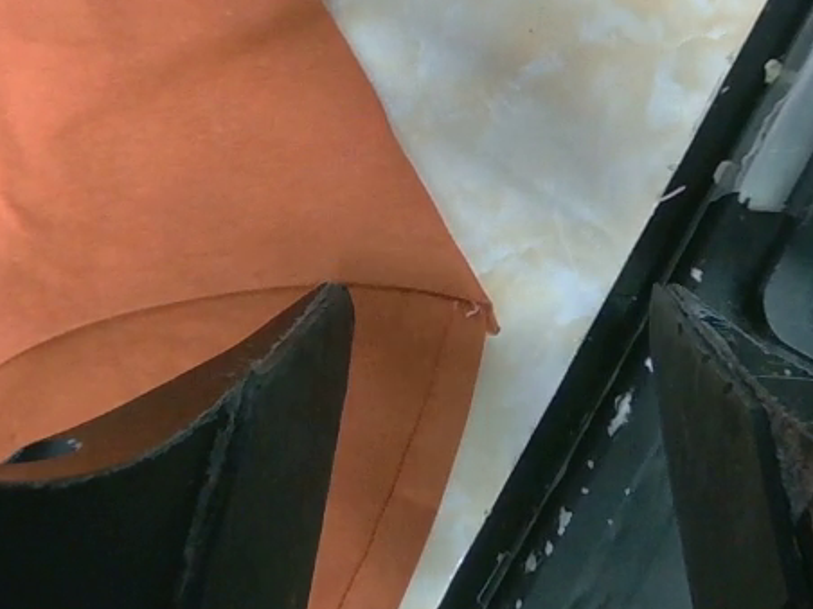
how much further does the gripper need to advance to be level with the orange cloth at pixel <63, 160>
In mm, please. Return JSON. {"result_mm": 28}
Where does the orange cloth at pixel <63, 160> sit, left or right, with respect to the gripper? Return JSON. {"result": "left"}
